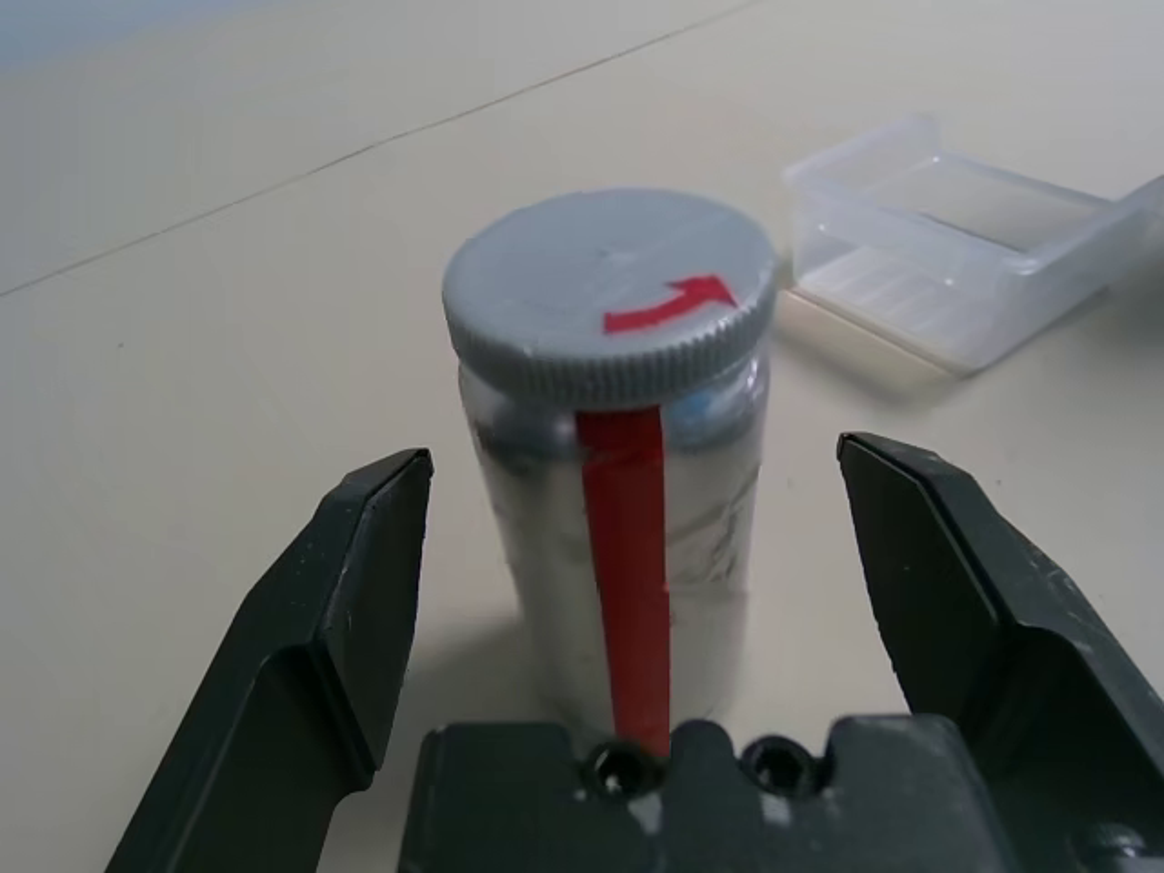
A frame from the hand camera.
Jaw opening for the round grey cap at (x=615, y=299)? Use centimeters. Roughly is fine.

My estimate is 5 centimeters.

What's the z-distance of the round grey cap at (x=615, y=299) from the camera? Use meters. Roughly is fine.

Looks like 0.10 meters.

